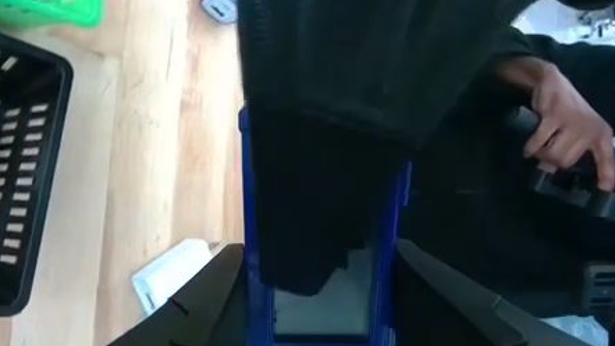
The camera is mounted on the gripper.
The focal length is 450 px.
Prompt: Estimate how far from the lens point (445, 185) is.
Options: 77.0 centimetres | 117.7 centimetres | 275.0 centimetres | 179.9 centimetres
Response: 77.0 centimetres

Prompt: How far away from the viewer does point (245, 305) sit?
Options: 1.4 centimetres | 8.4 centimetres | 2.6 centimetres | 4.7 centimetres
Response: 8.4 centimetres

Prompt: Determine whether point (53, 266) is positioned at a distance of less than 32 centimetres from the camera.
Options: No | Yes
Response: Yes

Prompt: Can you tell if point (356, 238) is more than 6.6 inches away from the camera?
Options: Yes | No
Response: No

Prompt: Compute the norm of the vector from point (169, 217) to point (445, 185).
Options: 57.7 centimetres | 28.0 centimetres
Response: 57.7 centimetres

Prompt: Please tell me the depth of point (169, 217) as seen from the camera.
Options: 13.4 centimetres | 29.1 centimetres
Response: 29.1 centimetres

